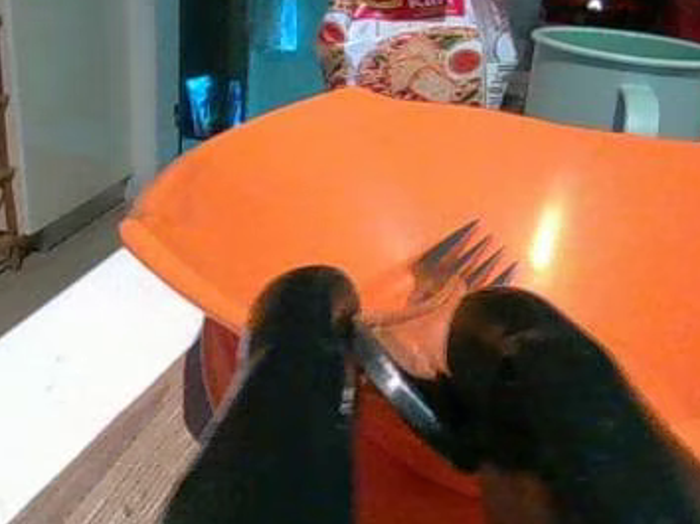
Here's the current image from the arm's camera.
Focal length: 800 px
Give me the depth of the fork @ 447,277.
Roughly 23.1 cm from the viewpoint.
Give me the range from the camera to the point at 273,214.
Around 21.5 cm.
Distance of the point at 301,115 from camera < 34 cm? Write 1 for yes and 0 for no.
1
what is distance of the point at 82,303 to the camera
Looks like 25.6 cm.
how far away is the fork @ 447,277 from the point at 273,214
Somewhere around 5.4 cm.
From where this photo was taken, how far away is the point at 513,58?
About 42.5 cm from the camera.
